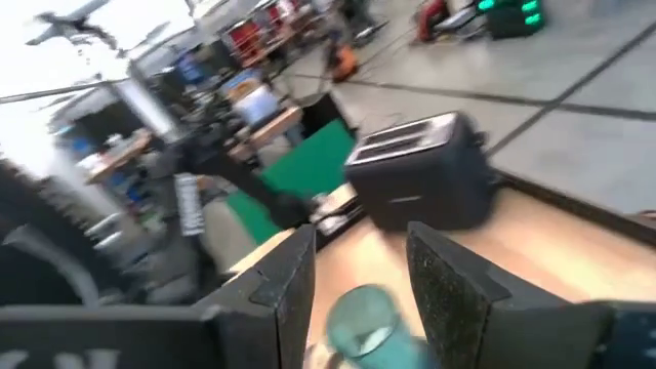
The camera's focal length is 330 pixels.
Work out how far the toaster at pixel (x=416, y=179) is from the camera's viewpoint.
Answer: It's 1.8 feet away.
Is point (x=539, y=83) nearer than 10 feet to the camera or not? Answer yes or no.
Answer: Yes
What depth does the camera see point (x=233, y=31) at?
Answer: It's roughly 15.9 feet from the lens.
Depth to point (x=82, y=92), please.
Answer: 13.6 feet from the camera.
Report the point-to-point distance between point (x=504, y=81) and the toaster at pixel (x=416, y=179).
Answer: About 8.4 feet, straight-line.
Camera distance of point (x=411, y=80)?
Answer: Looks like 12.2 feet.
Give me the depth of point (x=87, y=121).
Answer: Approximately 13.8 feet.
